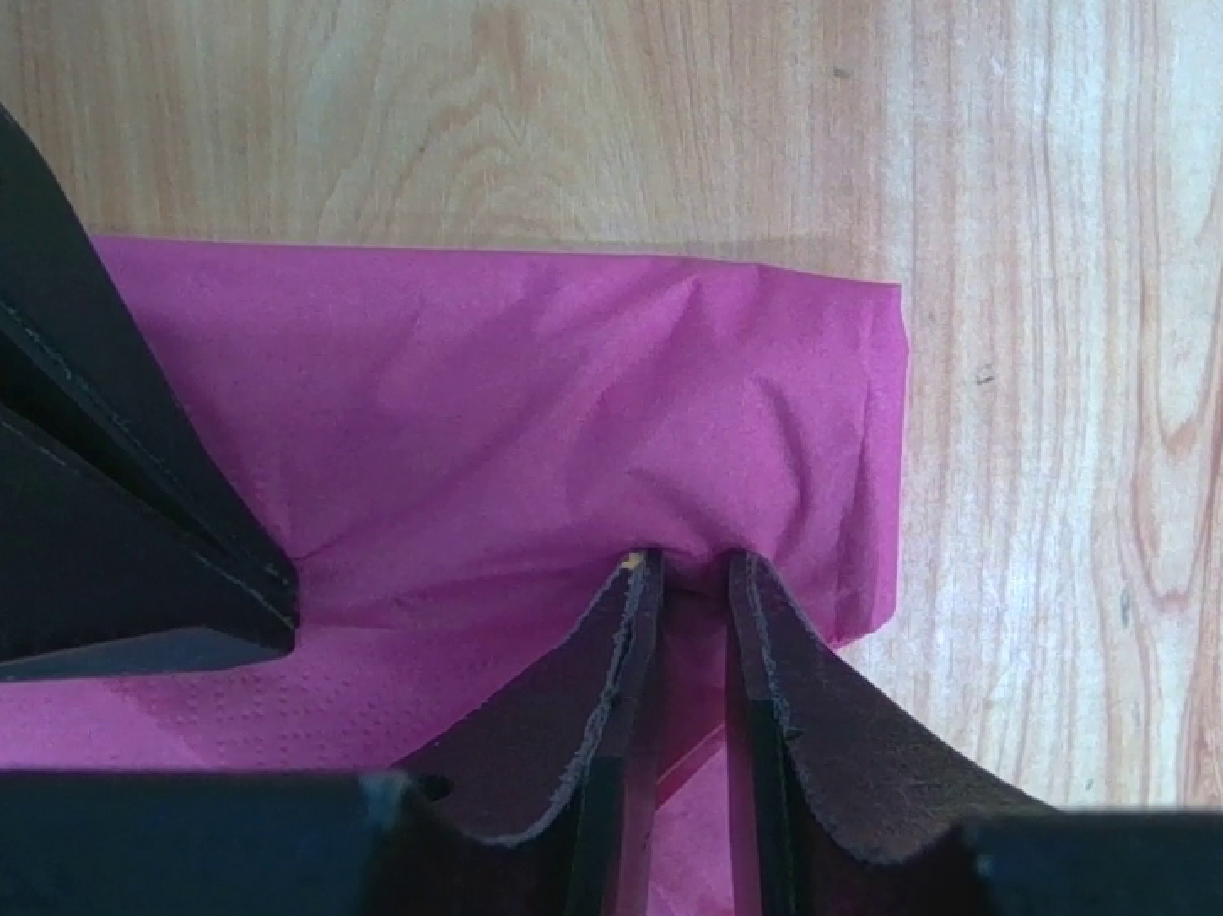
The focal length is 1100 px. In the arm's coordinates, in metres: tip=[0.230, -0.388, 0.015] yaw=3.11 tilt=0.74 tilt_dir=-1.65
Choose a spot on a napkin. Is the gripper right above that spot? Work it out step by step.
Napkin: pixel (518, 388)
Going straight down, the gripper lands at: (693, 574)
Gap right in the image ≈ -0.024 m
Gap up in the image ≈ 0.027 m
Image right, in the arm's axes = (cos(yaw), sin(yaw)) = (cos(3.11), sin(3.11)) = (-1.000, 0.032)
Image up, in the arm's axes = (-sin(yaw), cos(yaw)) = (-0.032, -1.000)
Move = gap right · image right + gap up · image up = -0.024 · (-1.000, 0.032) + 0.027 · (-0.032, -1.000) = (0.023, -0.028) m
Target = tip + move = (0.230, -0.388) + (0.023, -0.028) = (0.253, -0.416) m
Length of the move = √(0.023² + (-0.028)²) = 0.036 m
Lined up (within 0.02 m)? 0.036 ≥ 0.02, so no
